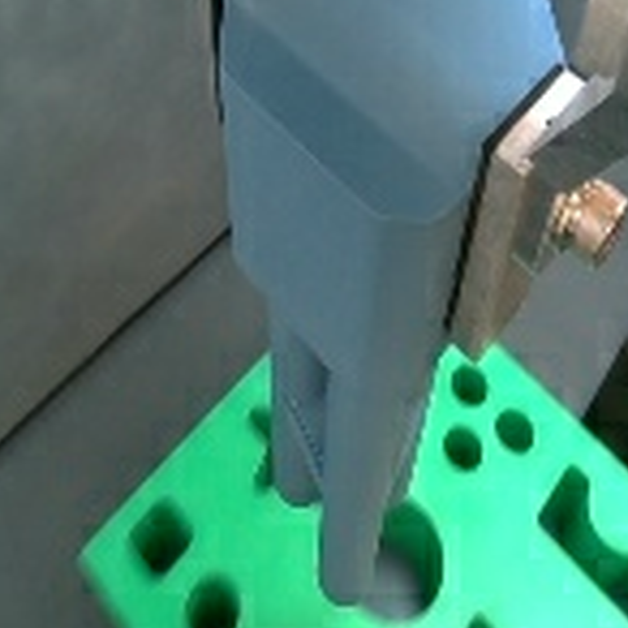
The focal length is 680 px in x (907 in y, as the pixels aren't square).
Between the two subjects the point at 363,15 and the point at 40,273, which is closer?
the point at 363,15

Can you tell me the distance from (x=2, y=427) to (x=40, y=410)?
0.024 metres

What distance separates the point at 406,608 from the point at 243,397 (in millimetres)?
127

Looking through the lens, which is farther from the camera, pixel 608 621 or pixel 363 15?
pixel 608 621

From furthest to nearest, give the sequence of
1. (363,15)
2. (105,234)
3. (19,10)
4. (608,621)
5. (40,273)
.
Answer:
1. (105,234)
2. (40,273)
3. (19,10)
4. (608,621)
5. (363,15)

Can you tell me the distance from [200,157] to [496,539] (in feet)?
0.904

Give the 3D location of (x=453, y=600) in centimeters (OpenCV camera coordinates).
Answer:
(6.9, 10.7, 33.3)

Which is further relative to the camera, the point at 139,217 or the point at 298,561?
the point at 139,217

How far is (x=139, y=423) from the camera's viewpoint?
1.397 ft

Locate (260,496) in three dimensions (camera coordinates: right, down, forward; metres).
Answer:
(-0.028, 0.072, 0.354)

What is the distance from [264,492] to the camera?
36.3cm

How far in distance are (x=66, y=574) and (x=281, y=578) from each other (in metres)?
0.133

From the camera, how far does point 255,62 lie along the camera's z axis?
131 millimetres

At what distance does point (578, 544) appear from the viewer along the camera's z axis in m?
0.372

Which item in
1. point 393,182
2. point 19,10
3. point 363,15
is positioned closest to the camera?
point 393,182

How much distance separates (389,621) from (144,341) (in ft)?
0.691

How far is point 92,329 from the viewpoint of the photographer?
44.2cm

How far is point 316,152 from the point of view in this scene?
0.392 feet

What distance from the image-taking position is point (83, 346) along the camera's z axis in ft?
1.444

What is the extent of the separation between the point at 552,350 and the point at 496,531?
0.149 m

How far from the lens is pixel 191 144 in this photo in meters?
0.469

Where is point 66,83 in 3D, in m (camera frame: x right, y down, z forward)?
(-0.144, -0.100, 0.391)

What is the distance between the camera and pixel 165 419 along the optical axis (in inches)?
16.87
